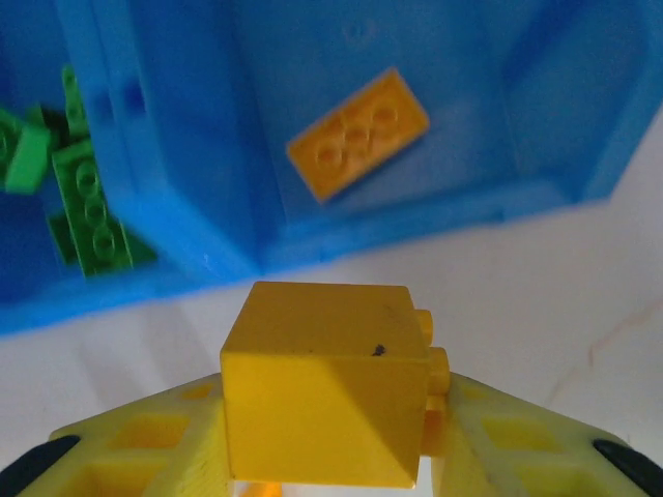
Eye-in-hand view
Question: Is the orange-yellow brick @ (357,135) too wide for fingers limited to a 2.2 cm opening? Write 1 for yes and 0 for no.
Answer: 1

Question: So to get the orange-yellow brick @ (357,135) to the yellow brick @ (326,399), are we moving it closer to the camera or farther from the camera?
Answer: Closer

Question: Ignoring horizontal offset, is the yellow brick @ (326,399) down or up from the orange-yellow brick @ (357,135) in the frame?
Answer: Down

